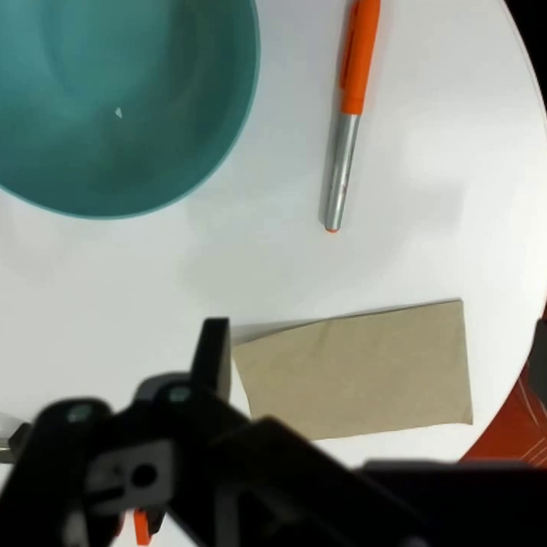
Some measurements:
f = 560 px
- how long is the brown sheet
Round it.
- Probably 17 centimetres.
- Camera-wise, the brown sheet or the orange-and-silver pen, which is closer?
- The orange-and-silver pen is nearer.
- Please determine how far apart the light blue bowl near (80, 144) and the white worktop near (102, 304) are. Round it.
- I get 12 centimetres.
- At what distance from the camera does the light blue bowl appear? Round it.
- 32 centimetres.
